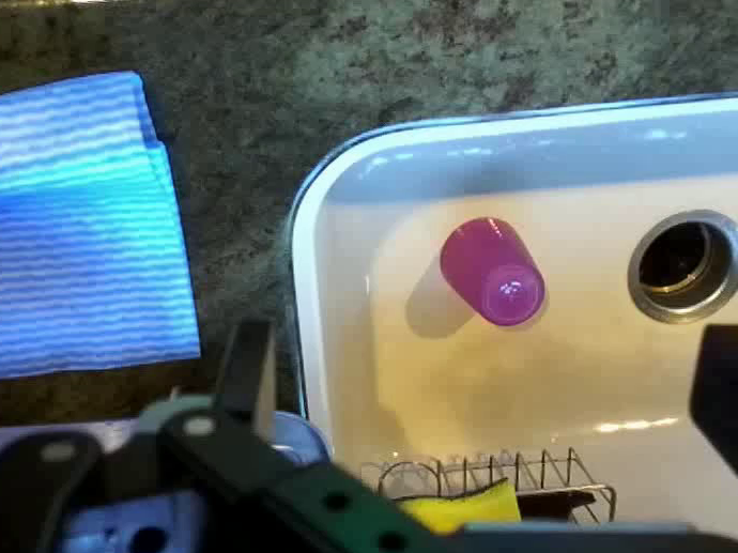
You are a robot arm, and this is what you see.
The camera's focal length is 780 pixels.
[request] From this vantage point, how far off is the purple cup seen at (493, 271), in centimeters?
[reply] 61.2
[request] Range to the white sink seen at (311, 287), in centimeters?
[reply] 46.4
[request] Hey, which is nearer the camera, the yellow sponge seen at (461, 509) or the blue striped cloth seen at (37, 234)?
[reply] blue striped cloth
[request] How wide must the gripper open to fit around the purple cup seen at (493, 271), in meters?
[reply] 0.067
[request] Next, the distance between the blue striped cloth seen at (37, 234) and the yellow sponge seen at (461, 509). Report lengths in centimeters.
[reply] 37.0
